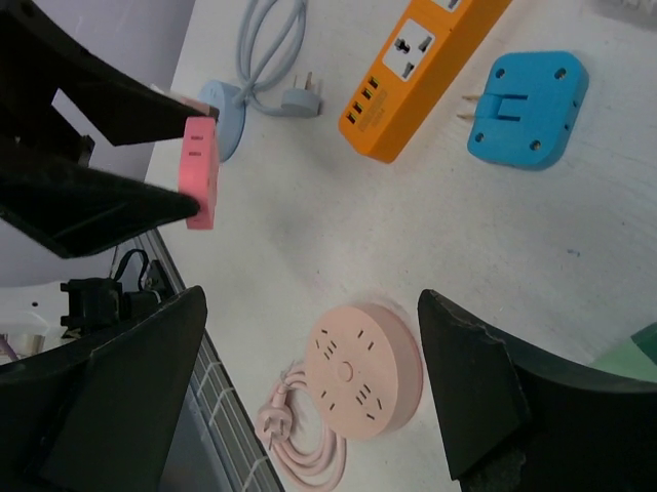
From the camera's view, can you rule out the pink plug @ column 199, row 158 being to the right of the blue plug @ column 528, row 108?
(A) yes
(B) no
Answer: (A) yes
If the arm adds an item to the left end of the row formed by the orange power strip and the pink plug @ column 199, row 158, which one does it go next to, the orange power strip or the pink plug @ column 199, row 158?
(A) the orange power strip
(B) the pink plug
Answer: (B) the pink plug
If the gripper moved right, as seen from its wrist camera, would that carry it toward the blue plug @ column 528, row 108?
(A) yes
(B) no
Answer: (A) yes
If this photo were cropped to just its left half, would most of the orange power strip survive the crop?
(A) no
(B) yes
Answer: (A) no
